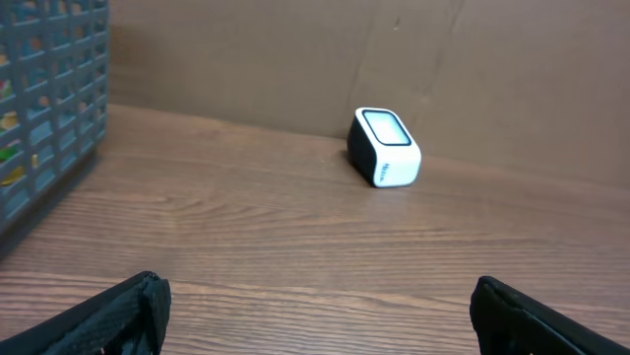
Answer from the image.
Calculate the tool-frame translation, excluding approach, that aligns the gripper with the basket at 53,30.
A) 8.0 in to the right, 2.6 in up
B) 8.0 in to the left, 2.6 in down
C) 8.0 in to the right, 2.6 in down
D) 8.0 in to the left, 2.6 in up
D

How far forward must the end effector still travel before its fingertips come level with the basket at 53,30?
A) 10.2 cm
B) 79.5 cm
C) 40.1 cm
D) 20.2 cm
D

